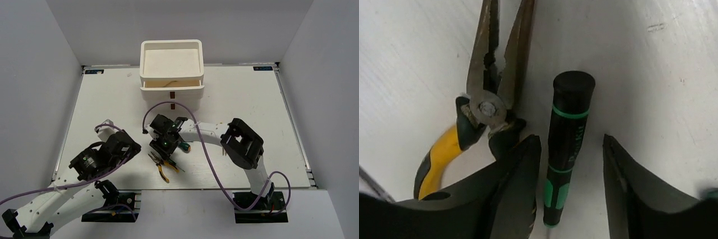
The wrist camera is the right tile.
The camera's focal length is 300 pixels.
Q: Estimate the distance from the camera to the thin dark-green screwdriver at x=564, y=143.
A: 0.134 meters
